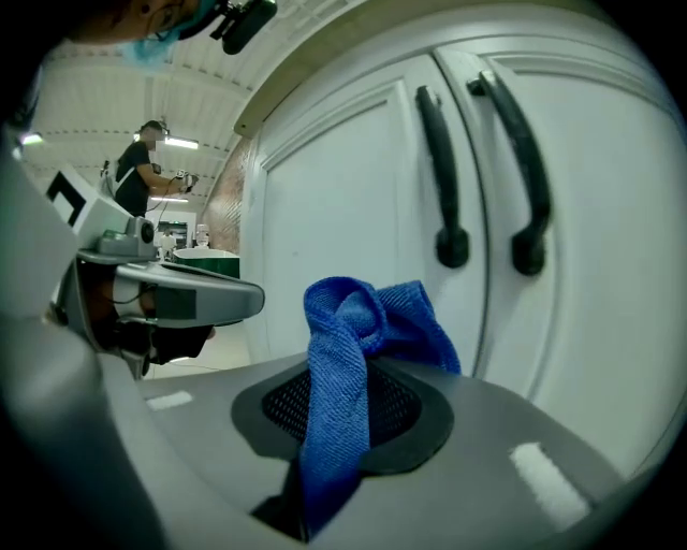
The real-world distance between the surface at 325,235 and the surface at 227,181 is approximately 332.8cm.
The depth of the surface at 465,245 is 7.2cm.
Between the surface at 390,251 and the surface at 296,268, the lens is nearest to the surface at 390,251.
